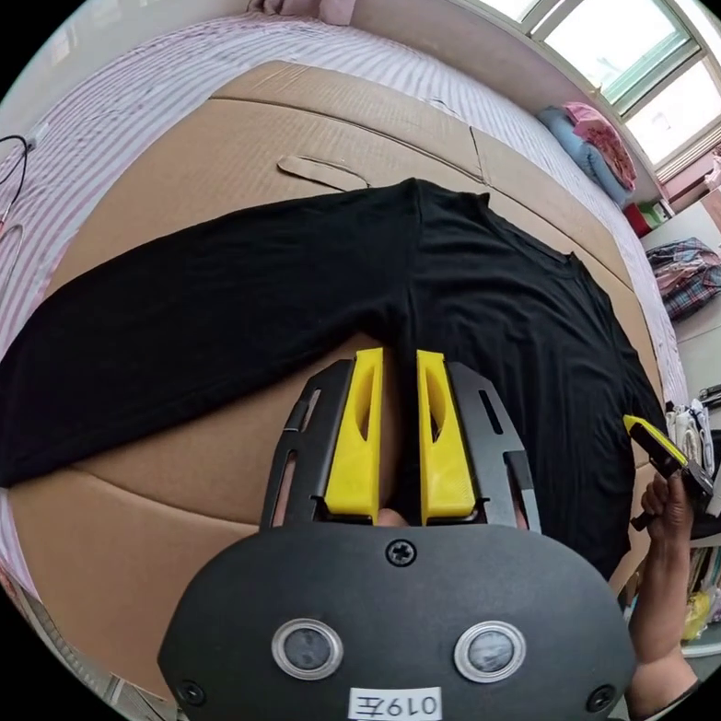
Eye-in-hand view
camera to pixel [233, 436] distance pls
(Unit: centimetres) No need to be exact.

About 21 centimetres.

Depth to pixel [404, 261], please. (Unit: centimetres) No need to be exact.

About 31 centimetres.

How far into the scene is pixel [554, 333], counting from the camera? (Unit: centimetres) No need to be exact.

About 37 centimetres.

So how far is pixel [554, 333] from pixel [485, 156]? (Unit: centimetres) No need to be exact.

About 53 centimetres.

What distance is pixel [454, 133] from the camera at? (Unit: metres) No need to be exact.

About 0.51 metres.

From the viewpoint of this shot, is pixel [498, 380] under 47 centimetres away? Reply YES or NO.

YES.

